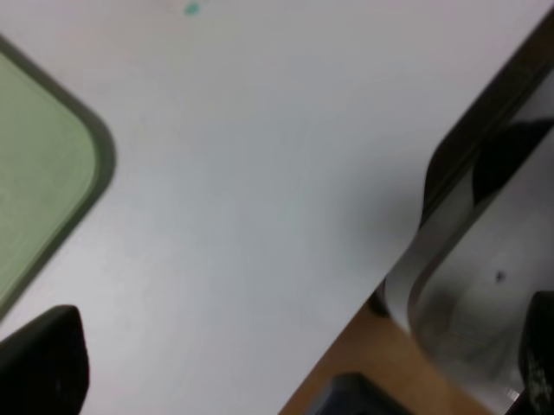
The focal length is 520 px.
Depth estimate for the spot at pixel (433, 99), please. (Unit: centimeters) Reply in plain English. Roughly 30.2 cm.
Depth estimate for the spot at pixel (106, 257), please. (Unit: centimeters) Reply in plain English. Roughly 31.6 cm.
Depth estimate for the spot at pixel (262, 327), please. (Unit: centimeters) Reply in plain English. Roughly 31.5 cm.
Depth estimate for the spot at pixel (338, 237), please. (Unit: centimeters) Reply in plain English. Roughly 30.9 cm.
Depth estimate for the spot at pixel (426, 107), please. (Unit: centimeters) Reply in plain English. Roughly 30.2 cm.
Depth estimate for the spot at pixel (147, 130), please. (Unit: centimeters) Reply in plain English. Roughly 31.1 cm.
